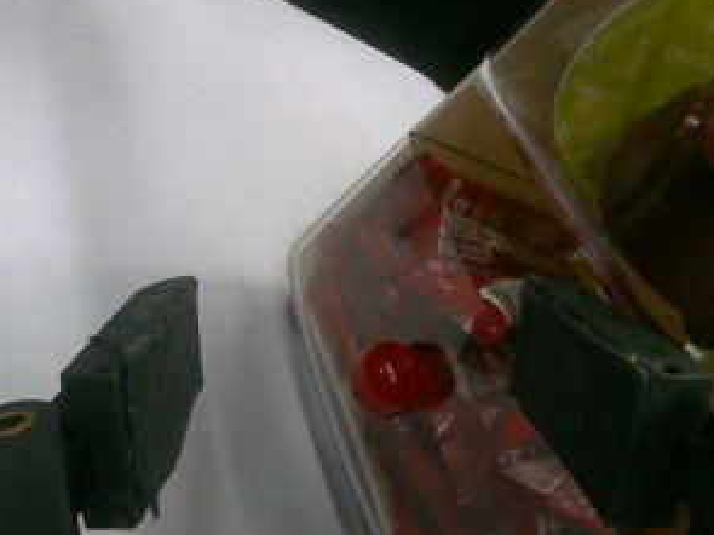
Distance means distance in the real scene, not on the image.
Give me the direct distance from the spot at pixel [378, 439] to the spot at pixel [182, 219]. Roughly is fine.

4 in

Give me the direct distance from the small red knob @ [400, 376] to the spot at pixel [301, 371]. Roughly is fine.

3 in

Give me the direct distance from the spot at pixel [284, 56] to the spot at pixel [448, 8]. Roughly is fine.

9 in

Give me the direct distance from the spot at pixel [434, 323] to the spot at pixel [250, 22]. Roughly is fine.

10 in

